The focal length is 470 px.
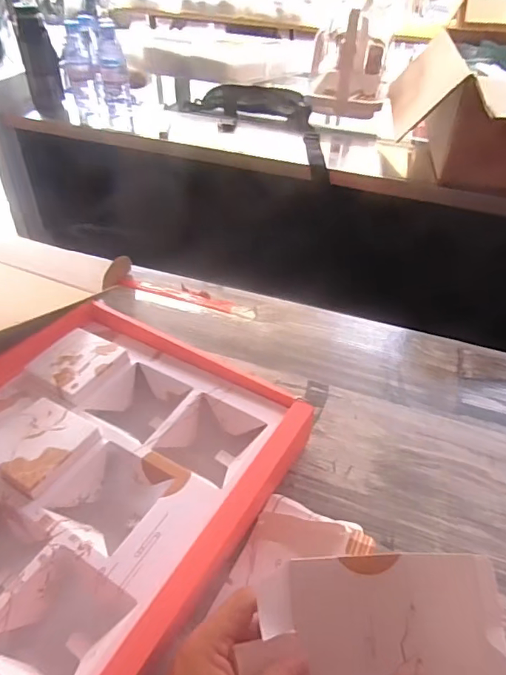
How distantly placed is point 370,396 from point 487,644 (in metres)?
0.320

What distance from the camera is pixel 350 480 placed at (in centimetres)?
51.1

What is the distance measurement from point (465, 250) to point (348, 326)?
19.79 inches

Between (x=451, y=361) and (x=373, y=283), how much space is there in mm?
583

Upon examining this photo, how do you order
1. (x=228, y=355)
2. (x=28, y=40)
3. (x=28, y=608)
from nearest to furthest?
(x=28, y=608) < (x=228, y=355) < (x=28, y=40)

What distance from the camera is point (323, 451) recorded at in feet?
1.764

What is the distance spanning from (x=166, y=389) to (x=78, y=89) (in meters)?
0.903

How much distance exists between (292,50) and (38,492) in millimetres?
1569

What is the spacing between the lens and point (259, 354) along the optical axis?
65.4cm

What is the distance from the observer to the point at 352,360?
65.3 cm

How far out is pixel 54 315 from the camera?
0.608 m

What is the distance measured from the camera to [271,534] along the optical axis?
447mm

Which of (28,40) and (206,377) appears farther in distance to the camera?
(28,40)

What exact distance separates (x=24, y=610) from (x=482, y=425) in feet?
1.686

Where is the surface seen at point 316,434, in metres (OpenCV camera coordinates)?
(0.074, 0.114, 0.554)

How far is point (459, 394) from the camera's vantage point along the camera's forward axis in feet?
1.987

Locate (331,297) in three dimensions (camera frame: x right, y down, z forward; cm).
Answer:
(21.4, -11.0, 129.1)

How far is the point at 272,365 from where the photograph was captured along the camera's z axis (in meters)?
0.642

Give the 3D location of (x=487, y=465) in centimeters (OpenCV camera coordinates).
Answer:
(26.2, 14.3, 52.7)

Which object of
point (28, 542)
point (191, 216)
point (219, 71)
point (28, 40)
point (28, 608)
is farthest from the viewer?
point (191, 216)

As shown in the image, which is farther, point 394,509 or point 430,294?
point 430,294

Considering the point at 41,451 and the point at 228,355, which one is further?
the point at 228,355

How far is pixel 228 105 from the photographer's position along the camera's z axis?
1247 millimetres
